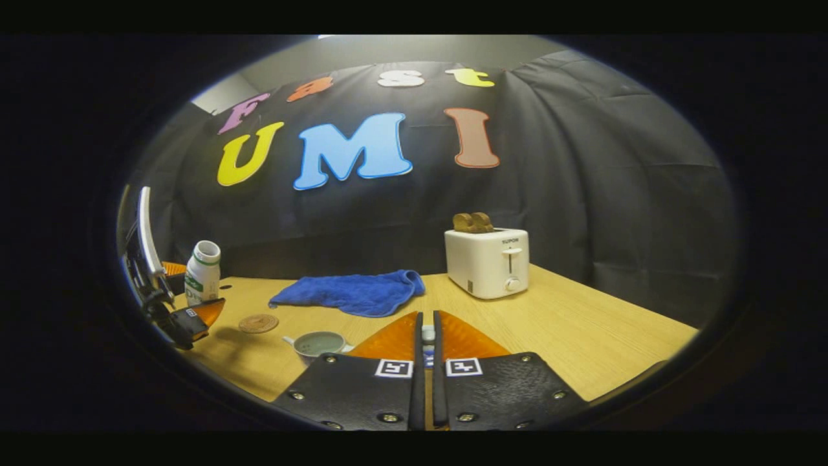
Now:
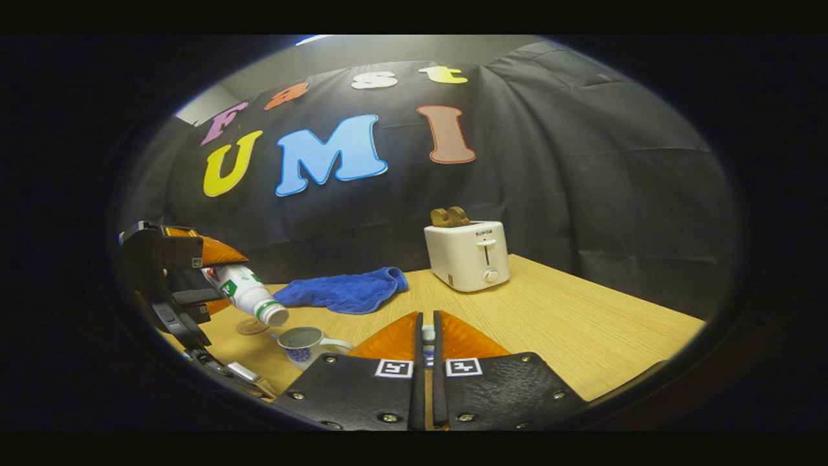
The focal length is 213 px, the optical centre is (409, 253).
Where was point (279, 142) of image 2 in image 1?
[301, 135]
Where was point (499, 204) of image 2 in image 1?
[520, 211]
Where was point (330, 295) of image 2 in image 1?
[344, 295]
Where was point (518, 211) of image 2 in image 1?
[537, 220]
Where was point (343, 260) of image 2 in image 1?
[358, 259]
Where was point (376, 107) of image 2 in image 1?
[403, 106]
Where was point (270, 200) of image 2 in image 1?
[286, 194]
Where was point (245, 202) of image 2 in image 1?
[260, 194]
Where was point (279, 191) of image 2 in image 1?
[297, 185]
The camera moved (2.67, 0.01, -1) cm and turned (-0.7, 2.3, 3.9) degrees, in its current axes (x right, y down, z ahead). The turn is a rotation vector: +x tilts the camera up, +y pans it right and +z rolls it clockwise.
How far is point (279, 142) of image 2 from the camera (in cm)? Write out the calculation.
Same point in image 1: (301, 135)
Lens distortion: too large to triangulate
Estimated depth ≈ 53.2 cm
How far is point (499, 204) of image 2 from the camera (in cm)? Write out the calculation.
Same point in image 1: (520, 211)
Lens distortion: too large to triangulate
Estimated depth ≈ 62.9 cm
